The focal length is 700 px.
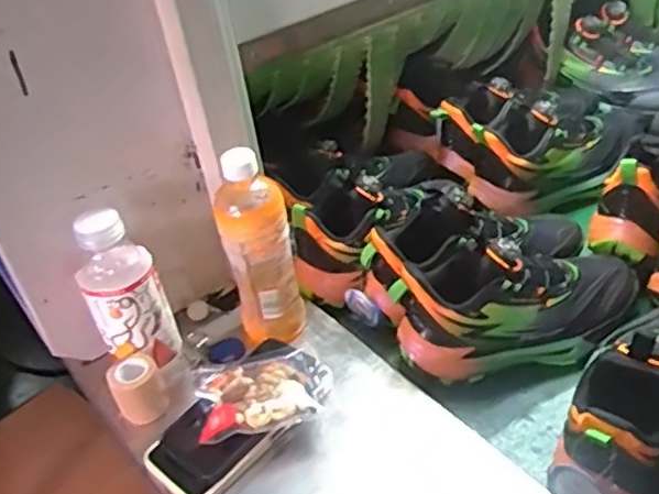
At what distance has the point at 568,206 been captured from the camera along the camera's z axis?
86.1cm

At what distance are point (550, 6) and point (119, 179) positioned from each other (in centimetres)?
63.7

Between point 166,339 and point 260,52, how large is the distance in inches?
11.62

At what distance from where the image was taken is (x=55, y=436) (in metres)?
1.487

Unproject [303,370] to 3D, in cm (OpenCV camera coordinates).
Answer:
(-2.4, 11.2, 63.2)

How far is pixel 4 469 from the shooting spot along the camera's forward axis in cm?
145.0

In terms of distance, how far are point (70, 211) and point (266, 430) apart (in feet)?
0.879

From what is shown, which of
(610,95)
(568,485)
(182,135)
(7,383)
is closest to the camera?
(568,485)

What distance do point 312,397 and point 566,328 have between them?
253mm

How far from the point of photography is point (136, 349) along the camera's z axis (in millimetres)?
661

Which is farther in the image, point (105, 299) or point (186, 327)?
point (186, 327)

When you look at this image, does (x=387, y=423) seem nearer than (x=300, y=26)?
Yes

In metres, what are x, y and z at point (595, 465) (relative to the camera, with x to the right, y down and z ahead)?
(0.196, 0.161, 0.506)

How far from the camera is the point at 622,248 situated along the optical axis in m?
0.727

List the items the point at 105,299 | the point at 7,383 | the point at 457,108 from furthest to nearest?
the point at 7,383, the point at 457,108, the point at 105,299

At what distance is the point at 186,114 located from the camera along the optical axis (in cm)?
66.7

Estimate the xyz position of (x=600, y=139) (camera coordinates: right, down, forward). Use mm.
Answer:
(340, -136, 860)

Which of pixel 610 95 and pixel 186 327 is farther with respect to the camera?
pixel 610 95

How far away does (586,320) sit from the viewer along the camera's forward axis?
67.1 centimetres

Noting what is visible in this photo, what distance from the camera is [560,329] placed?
66.4 cm

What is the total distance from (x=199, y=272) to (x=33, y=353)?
3.666ft

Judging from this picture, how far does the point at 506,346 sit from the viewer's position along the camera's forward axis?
0.655 meters

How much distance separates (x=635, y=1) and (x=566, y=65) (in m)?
0.189
